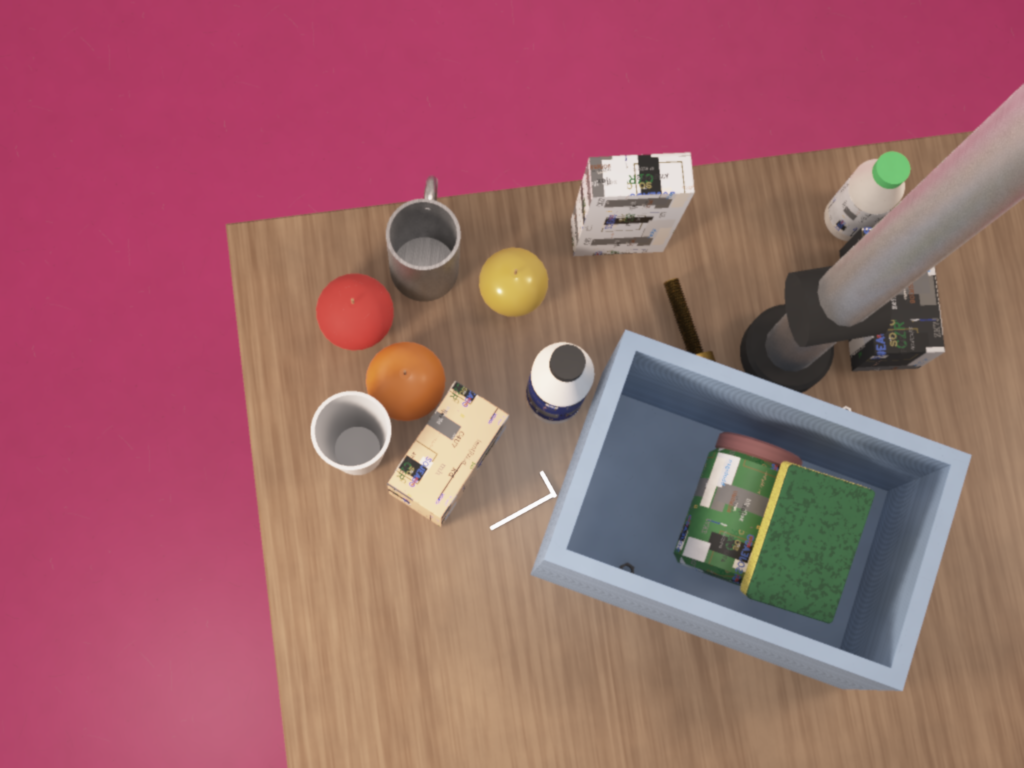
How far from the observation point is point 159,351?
221.3cm

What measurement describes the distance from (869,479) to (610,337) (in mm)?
272

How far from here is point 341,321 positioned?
126.7 cm

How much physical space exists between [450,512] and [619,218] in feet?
1.00

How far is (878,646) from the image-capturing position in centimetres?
117.5

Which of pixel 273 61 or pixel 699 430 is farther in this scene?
pixel 273 61

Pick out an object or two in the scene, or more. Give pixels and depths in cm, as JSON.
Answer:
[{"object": "sponge", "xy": [807, 542], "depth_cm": 114.5}, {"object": "mug", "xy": [423, 246], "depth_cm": 134.4}]

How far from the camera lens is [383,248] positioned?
1.35 metres

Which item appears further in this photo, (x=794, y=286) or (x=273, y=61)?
(x=273, y=61)

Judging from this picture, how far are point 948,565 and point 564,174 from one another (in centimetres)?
116.0

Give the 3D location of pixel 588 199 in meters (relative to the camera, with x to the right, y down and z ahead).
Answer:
(0.065, -0.158, 1.215)

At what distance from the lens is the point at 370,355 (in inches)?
52.14

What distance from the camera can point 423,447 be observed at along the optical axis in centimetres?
123.6

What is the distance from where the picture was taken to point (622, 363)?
1160mm

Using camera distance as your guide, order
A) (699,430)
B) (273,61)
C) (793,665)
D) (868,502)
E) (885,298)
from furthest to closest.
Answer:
(273,61)
(699,430)
(793,665)
(868,502)
(885,298)

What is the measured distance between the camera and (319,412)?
1.21 meters

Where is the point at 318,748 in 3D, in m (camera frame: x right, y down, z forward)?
(-0.170, 0.321, 1.250)

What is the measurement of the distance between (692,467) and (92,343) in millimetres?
1221
